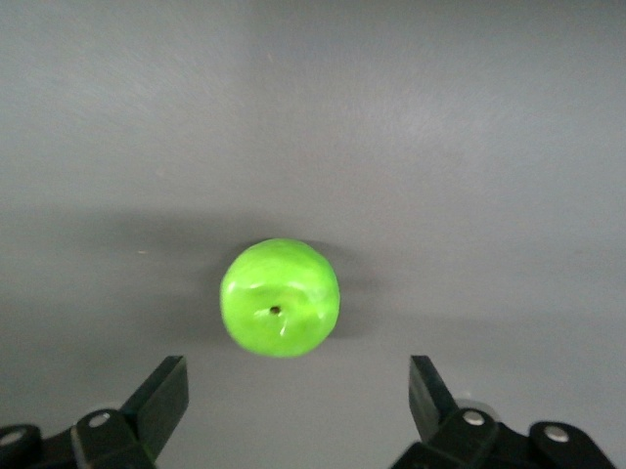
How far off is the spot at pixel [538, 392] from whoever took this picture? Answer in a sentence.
The distance from the camera to the spot at pixel [538, 392] is 315 mm.
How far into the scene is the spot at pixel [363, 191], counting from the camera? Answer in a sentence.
The distance between the lens and the spot at pixel [363, 191] is 277 mm.
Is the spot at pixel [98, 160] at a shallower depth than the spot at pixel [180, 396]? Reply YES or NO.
NO
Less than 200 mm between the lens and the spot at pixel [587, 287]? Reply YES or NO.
NO
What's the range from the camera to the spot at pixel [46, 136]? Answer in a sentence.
The camera sees the spot at pixel [46, 136] at a depth of 266 mm.
